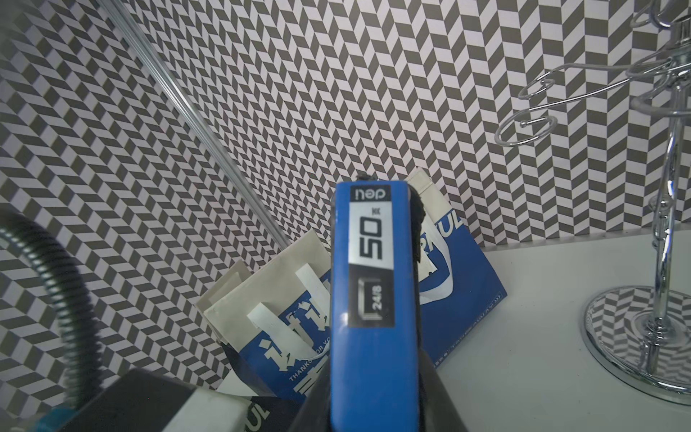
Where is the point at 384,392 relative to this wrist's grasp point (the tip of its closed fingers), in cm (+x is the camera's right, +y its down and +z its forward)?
(0.1, -1.0, -3.1)

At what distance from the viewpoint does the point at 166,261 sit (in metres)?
0.590

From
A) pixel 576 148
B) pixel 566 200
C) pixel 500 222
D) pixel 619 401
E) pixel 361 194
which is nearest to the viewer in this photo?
pixel 361 194

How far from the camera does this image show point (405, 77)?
442mm

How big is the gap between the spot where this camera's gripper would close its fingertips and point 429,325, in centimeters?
33.3

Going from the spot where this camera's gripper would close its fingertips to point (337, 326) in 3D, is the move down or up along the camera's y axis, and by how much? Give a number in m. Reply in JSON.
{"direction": "up", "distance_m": 0.024}

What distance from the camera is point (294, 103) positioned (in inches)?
21.75

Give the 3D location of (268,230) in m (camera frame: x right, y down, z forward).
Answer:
(-0.316, 0.023, 0.844)

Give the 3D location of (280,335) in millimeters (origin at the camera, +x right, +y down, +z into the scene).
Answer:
(-114, 151, 350)

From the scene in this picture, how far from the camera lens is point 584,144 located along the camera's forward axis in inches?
15.70

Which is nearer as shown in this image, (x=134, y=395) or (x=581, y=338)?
(x=134, y=395)

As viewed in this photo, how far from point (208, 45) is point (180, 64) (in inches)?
5.07

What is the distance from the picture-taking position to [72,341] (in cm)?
7.8

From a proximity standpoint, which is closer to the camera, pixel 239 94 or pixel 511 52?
pixel 511 52

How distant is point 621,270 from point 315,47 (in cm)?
65.8

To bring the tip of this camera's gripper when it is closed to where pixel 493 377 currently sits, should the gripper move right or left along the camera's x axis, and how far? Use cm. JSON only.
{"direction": "right", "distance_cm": 19.6}

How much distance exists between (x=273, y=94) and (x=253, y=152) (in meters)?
0.191

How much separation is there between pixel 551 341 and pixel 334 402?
439 millimetres

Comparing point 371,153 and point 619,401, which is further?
point 371,153

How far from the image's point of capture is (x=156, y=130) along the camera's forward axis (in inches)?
23.90

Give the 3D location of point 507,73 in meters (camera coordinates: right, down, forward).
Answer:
(0.237, -0.226, 0.388)

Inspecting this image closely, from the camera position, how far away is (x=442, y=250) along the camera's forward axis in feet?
1.245

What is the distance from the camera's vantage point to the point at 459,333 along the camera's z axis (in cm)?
41.4

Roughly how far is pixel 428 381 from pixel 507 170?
493 millimetres

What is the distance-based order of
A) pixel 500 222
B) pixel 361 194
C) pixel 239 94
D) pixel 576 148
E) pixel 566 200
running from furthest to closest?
pixel 239 94 > pixel 500 222 > pixel 566 200 > pixel 576 148 > pixel 361 194

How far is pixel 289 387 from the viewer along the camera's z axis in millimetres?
351

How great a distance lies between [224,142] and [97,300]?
0.457 meters
